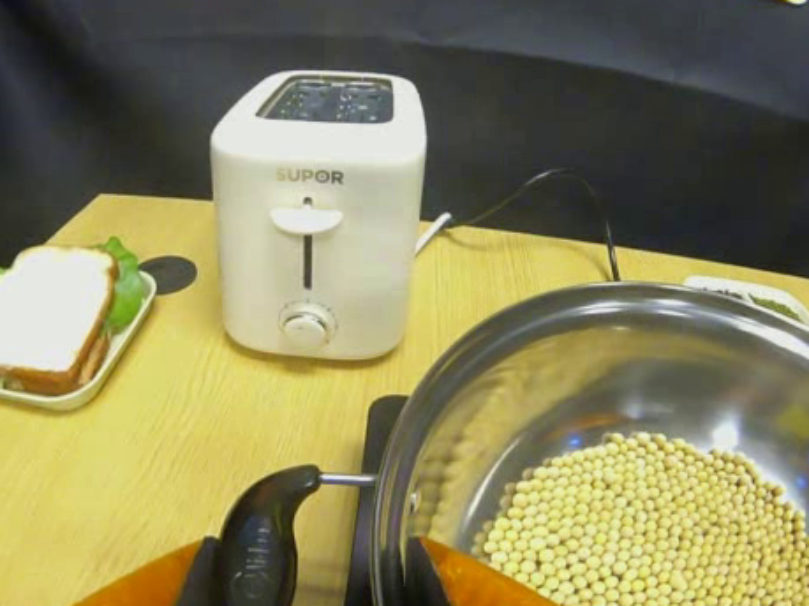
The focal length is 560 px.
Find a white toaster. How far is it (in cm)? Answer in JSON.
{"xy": [323, 140], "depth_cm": 28.7}
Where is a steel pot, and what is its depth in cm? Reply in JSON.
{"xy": [605, 360], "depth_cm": 23.9}
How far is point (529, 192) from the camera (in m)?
0.596
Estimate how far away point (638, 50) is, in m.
0.479
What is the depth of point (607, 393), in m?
0.247
